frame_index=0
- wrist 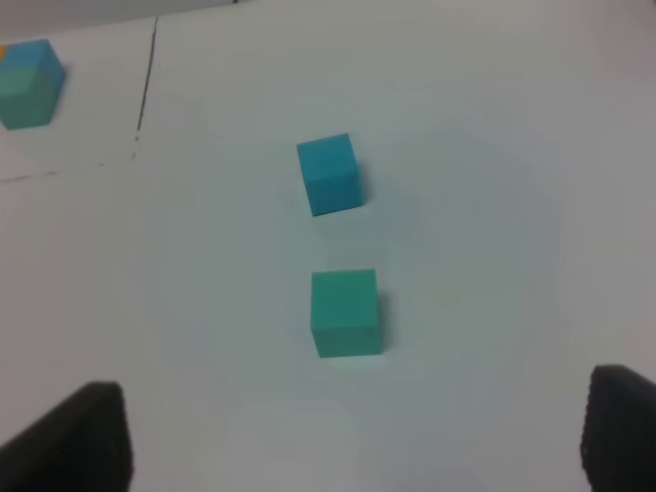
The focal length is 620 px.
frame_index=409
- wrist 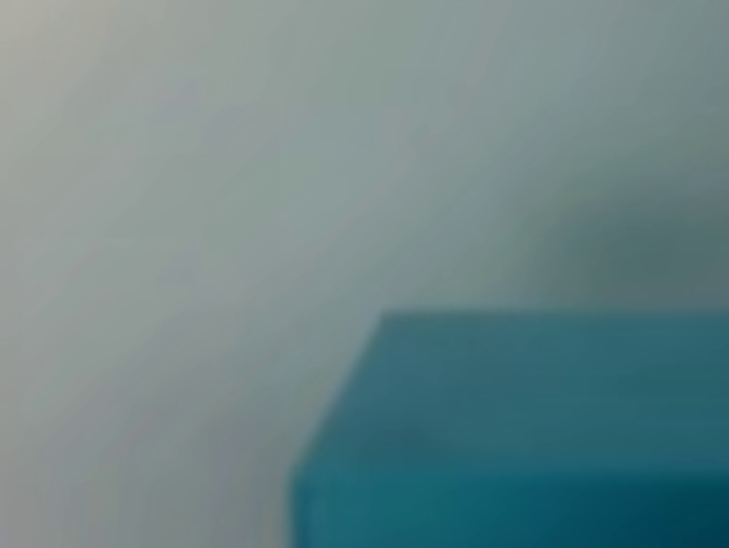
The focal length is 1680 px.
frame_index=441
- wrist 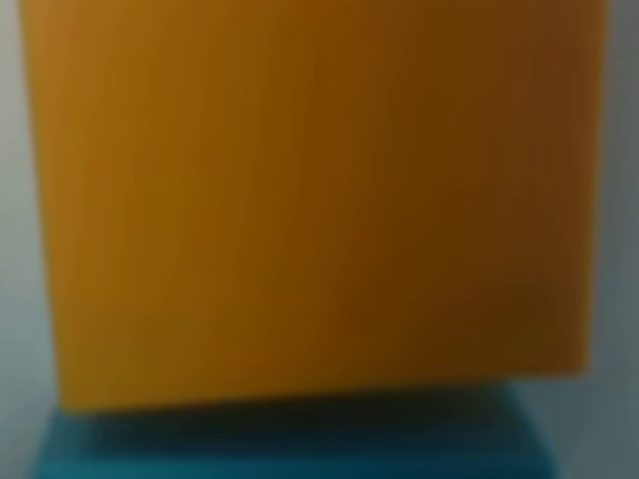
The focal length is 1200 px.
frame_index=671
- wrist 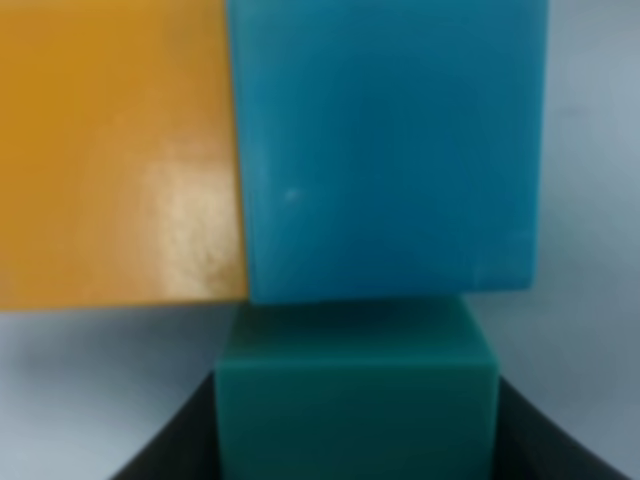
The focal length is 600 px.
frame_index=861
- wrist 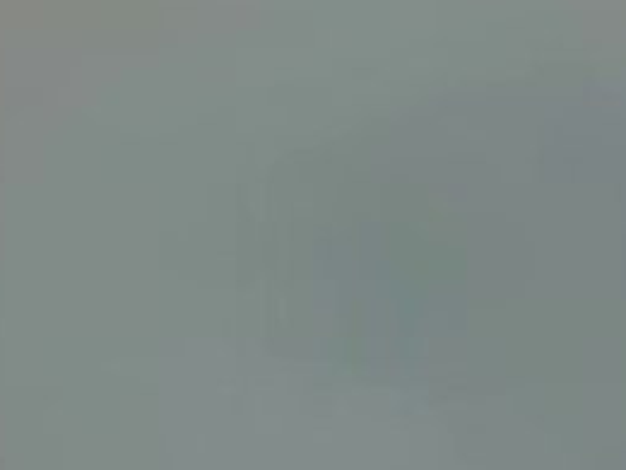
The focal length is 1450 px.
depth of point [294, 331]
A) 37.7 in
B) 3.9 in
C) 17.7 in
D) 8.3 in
C)
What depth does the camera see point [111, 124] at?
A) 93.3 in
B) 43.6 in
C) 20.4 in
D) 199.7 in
C)
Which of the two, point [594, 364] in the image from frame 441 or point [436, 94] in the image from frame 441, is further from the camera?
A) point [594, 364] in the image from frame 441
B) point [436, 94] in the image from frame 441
A)
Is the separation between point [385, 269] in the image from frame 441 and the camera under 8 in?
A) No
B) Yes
B)
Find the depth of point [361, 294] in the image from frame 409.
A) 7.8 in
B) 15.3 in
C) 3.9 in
A)
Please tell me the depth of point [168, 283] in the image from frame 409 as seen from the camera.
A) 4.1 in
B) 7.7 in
B)
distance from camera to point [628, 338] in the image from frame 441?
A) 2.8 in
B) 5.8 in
B)
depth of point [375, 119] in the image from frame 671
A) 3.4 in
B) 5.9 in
A)
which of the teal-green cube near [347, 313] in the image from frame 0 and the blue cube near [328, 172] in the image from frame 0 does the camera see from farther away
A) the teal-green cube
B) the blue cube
B)
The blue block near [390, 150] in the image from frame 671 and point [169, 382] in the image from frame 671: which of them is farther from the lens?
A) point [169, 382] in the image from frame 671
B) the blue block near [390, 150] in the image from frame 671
A)
